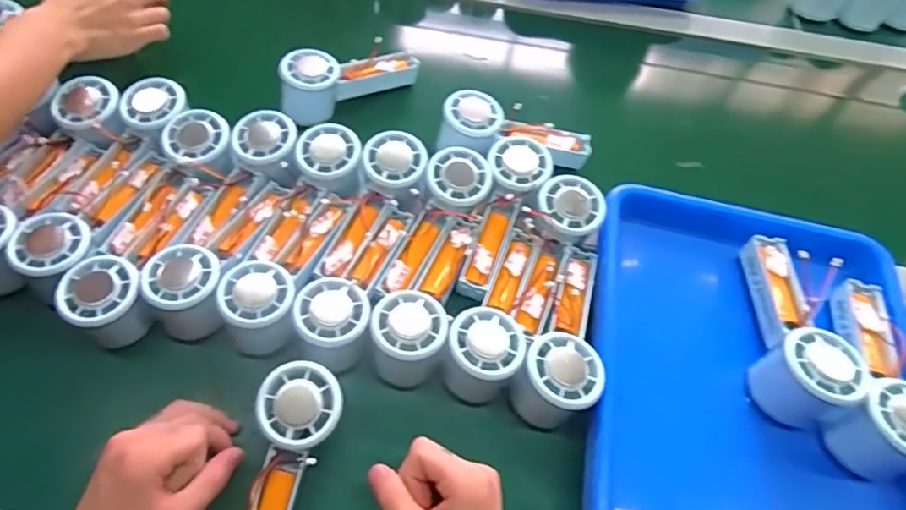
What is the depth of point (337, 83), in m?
0.581
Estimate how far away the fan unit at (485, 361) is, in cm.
44.6
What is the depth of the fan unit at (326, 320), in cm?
44.5
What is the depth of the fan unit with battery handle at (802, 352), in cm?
45.3
